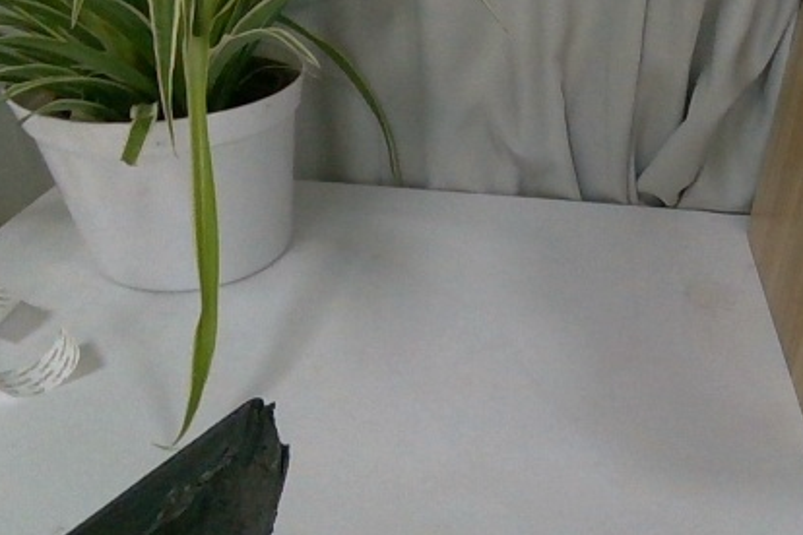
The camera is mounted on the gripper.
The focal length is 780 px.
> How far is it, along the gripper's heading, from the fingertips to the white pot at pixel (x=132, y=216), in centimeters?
35.1 centimeters
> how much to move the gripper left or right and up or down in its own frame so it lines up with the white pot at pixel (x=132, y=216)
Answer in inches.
left by 9.6 inches / down by 5.2 inches
